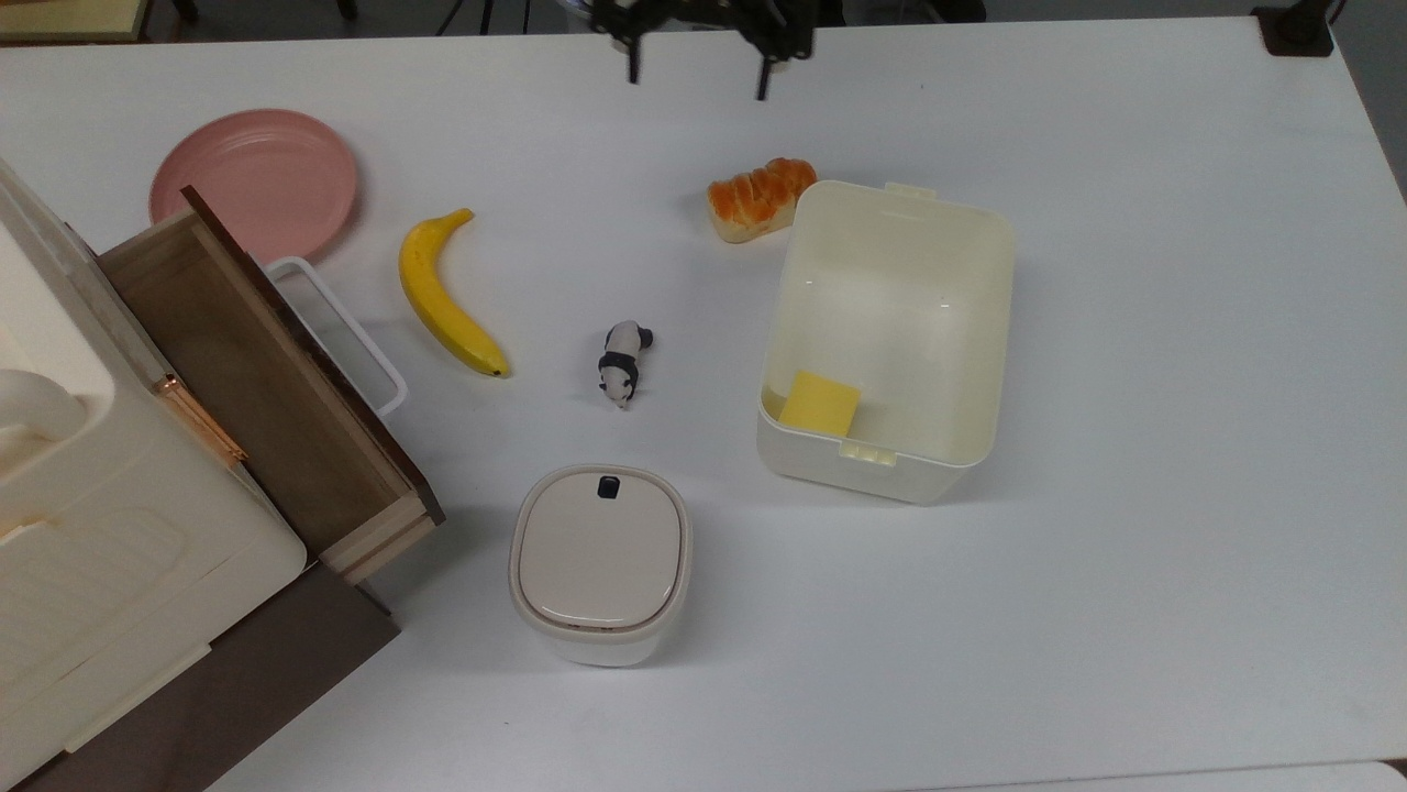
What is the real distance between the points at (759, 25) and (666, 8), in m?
0.062
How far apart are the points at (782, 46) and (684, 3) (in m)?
0.077
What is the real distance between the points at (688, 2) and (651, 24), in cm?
3.0
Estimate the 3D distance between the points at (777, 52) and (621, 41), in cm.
10.6
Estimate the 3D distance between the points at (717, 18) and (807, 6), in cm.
6.0
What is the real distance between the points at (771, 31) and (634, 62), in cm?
9.7
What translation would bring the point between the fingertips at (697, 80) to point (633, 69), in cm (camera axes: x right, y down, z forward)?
-4.5, -0.2, -1.7
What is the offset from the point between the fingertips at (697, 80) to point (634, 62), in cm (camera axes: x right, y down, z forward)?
-4.4, -0.7, -2.0
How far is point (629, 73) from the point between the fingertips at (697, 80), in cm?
5.0
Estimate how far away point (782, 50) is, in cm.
66.3
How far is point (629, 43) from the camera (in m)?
0.671
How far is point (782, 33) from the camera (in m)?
0.663
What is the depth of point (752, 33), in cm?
64.1
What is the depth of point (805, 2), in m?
0.620
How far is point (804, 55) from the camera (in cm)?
65.8
